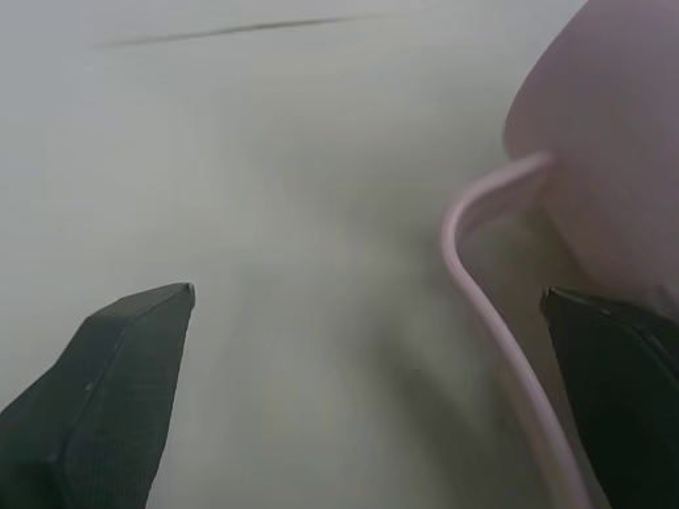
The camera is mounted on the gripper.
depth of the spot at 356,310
116 millimeters

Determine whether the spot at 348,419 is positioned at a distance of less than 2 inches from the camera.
No

